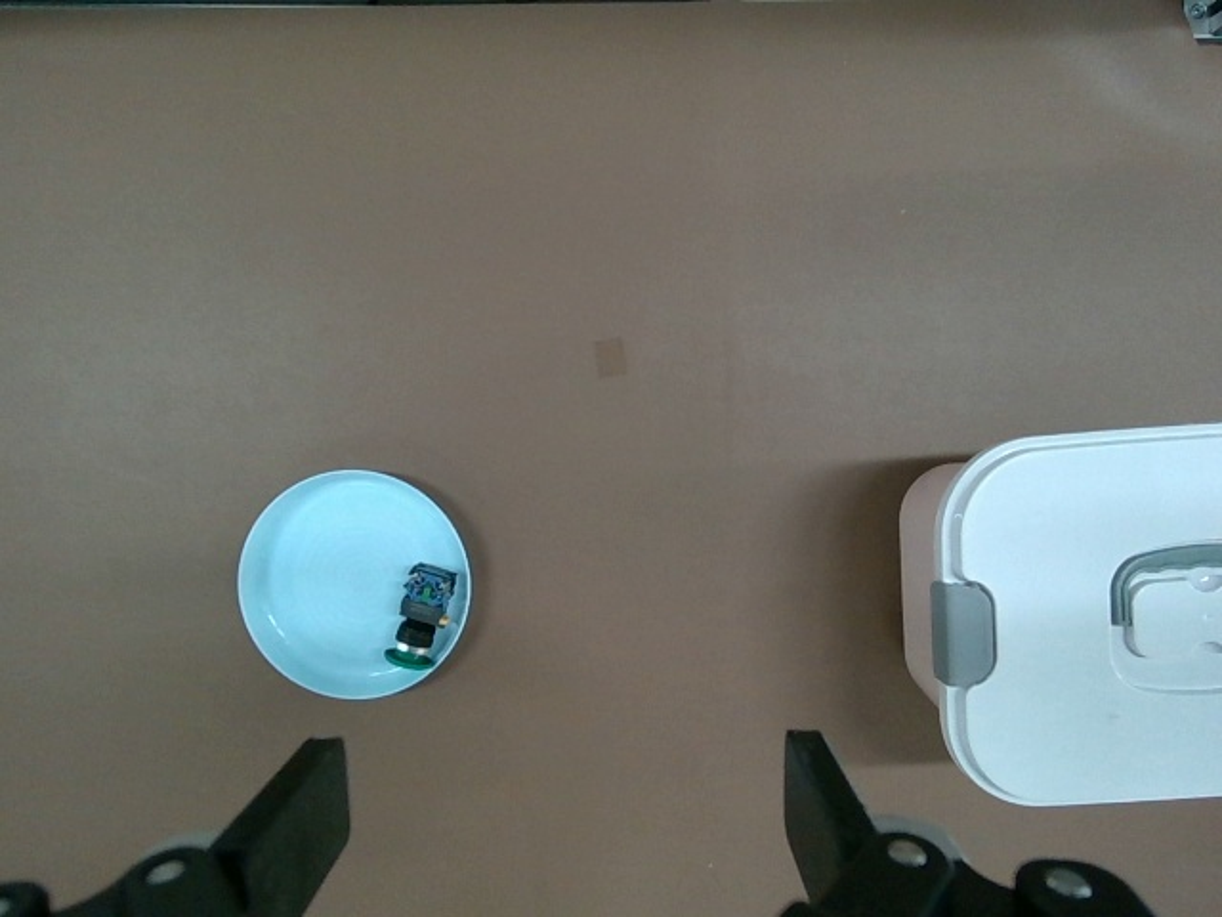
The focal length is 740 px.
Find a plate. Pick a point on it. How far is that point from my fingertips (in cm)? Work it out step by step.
Where the fingertips would meet: pixel (570, 747), depth ~ 16.4 cm
Plate: pixel (333, 549), depth ~ 60.1 cm
Forward = object depth - fingertip depth = 60.1 - 16.4 = 43.7 cm
Right of the fingertips ~ -22.1 cm
Down from the fingertips ~ 0.4 cm
Total distance = sqrt(forward**2 + right**2 + down**2) = sqrt(43.7**2 + (-22.1)**2 + 0.4**2) = 49.0 cm
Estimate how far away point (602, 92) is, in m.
0.586
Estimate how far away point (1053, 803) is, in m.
0.464
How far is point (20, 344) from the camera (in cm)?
59.2
